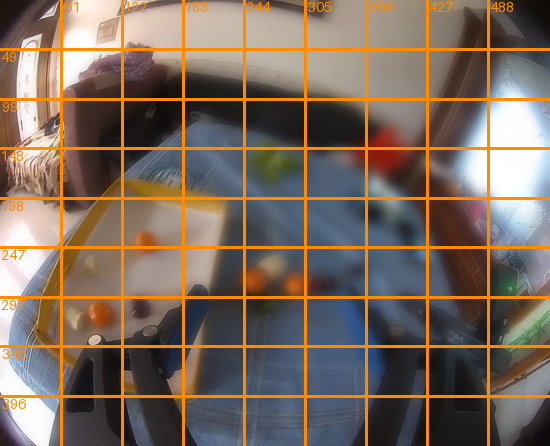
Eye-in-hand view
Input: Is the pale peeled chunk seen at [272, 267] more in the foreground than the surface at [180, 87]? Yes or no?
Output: yes
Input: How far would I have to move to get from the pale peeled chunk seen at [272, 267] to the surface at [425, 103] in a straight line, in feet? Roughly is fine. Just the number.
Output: 7
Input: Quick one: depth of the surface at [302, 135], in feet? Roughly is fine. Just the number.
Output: 5
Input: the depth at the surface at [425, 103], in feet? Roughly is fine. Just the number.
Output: 4
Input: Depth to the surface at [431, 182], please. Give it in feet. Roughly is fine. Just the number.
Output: 4
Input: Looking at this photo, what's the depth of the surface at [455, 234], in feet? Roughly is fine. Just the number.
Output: 3
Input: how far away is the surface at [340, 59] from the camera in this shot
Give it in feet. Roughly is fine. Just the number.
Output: 4
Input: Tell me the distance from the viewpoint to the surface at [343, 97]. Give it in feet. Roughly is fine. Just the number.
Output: 5
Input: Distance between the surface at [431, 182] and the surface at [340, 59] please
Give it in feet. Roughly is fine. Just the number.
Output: 4
